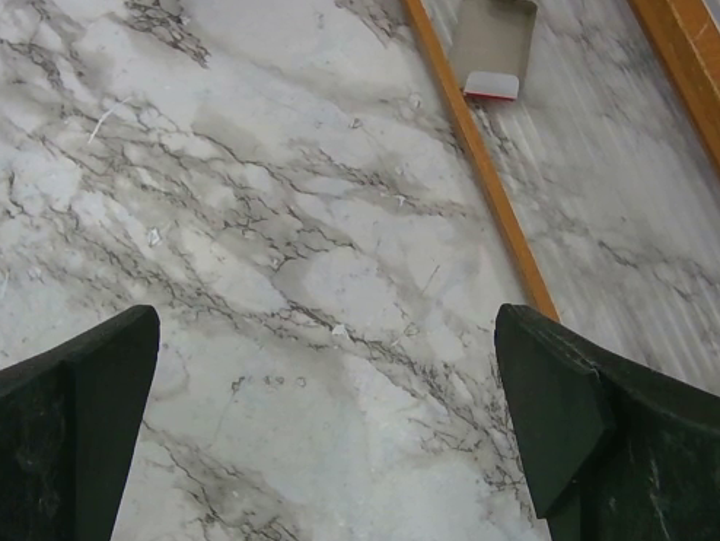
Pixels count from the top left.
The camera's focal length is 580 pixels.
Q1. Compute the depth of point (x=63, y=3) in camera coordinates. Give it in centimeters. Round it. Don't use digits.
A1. Thirty-six centimetres.

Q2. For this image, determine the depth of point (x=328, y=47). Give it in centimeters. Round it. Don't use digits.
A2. Thirty-eight centimetres.

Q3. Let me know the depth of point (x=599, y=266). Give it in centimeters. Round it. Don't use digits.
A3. Thirty-seven centimetres.

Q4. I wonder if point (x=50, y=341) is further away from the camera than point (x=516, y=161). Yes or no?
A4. No.

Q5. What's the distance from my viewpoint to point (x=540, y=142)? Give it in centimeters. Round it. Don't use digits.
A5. Thirty-nine centimetres.

